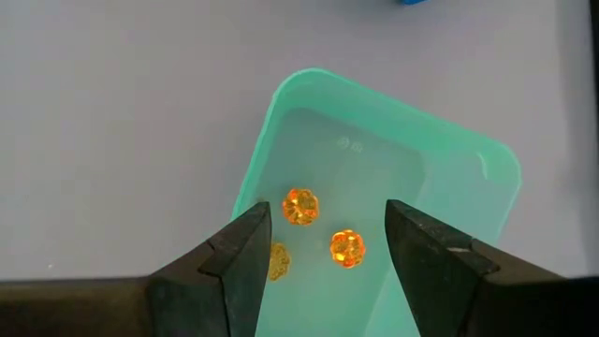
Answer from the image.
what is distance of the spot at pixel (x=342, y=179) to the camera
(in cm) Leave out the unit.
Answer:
20.1
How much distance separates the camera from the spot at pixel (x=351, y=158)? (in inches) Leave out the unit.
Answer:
7.9
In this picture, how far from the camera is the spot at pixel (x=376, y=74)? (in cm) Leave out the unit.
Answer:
19.9
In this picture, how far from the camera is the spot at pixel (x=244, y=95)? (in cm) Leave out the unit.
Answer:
19.0
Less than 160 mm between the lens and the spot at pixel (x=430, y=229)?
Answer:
Yes
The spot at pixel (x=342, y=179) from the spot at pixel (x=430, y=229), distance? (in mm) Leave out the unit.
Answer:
122
